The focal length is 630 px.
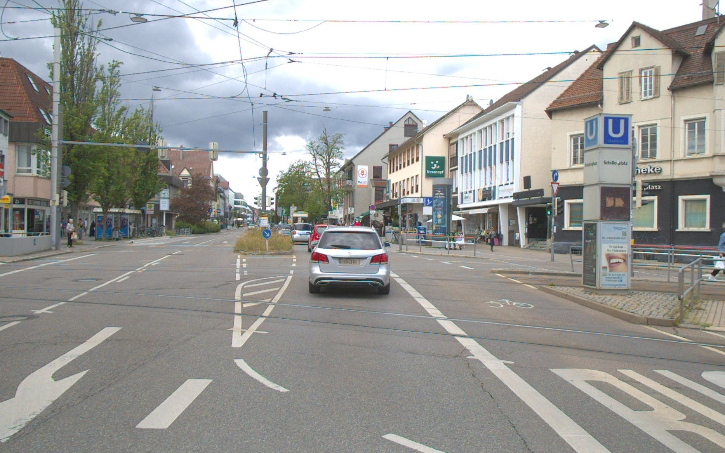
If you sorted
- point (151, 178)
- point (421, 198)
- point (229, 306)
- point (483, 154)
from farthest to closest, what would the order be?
point (151, 178) > point (421, 198) > point (483, 154) > point (229, 306)

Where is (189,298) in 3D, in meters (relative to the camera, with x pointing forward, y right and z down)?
(13.31, -3.66, 1.46)

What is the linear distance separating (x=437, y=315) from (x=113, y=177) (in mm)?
45561

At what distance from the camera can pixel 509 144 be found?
46795 mm

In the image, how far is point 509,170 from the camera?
4691 cm

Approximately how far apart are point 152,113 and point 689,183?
49.8 meters

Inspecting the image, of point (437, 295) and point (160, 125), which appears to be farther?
point (160, 125)

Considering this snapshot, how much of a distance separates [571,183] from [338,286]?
29.2 m

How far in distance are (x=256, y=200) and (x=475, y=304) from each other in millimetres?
26295

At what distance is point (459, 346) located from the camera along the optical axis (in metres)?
8.28

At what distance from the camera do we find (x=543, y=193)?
149ft

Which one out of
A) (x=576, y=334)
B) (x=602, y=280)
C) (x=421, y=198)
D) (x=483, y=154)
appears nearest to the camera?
(x=576, y=334)

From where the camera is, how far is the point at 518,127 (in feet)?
149

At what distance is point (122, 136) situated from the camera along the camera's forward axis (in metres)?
51.9

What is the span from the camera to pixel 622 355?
7965 mm

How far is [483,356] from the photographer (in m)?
7.71

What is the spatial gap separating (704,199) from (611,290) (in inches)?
895

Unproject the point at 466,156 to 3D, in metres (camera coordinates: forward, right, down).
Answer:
(57.12, 9.47, -6.06)

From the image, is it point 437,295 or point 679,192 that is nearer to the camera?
point 437,295

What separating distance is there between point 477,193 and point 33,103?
37.3m

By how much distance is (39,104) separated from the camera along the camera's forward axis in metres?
52.8

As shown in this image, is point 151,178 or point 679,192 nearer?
point 679,192

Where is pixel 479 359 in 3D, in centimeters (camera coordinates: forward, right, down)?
(744, 139, 151)
